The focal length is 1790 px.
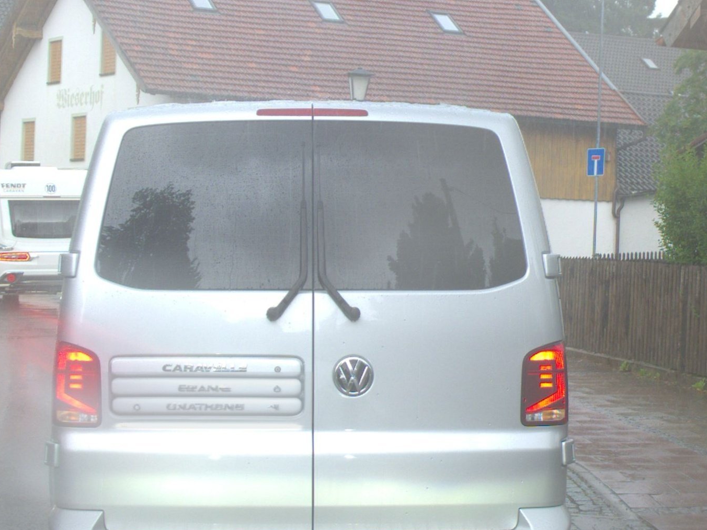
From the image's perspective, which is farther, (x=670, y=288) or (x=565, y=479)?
(x=670, y=288)

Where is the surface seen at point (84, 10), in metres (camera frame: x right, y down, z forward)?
(-7.71, -7.28, 51.45)

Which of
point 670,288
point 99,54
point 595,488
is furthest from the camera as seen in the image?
point 99,54

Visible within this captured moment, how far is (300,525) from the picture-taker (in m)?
5.89

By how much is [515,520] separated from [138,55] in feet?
133

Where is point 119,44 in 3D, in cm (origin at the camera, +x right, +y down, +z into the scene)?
(-645, -605, 4941)

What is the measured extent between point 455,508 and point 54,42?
161ft

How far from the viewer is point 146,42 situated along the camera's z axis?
46.2 meters

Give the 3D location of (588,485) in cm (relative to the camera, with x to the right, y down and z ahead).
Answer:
(76, 71, 584)

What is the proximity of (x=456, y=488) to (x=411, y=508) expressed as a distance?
16 centimetres

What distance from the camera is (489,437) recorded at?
19.5ft

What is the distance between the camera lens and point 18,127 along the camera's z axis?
183ft

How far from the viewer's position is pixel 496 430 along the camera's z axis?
5942 mm

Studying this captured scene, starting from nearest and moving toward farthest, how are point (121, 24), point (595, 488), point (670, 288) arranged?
1. point (595, 488)
2. point (670, 288)
3. point (121, 24)

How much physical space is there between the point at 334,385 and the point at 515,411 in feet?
2.01

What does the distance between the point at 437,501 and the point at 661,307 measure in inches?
470

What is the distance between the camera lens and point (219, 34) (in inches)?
1889

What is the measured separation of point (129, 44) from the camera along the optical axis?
46.4 m

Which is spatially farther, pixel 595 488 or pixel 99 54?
pixel 99 54

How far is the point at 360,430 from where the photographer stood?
5906 millimetres

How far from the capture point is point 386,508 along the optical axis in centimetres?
590

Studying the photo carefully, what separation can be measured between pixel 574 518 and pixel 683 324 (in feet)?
37.0
